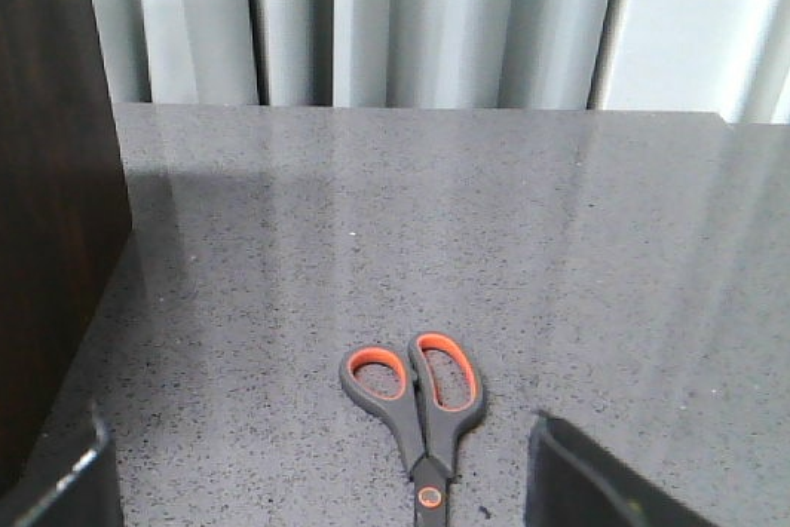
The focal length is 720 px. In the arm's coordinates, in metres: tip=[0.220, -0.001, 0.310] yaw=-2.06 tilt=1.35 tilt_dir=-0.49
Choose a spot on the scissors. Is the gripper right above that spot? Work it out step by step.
Scissors: pixel (428, 426)
Spot straight below the gripper: below the image
Offset right in the image ~ 0.050 m
Offset up in the image ~ 0.185 m
Image right, in the arm's axes = (cos(yaw), sin(yaw)) = (cos(-2.06), sin(-2.06)) = (-0.470, -0.883)
Image up, in the arm's axes = (-sin(yaw), cos(yaw)) = (0.883, -0.470)
Move = offset right * image right + offset up * image up = 0.050 * (-0.470, -0.883) + 0.185 * (0.883, -0.470) = (0.140, -0.131) m
New position = tip + move = (0.220, -0.001) + (0.140, -0.131) = (0.360, -0.132) m
Distance to move = sqrt(0.140**2 + (-0.131)**2) = 0.192 m
Lined up (within 0.02 m)? 0.192 >= 0.02, so no
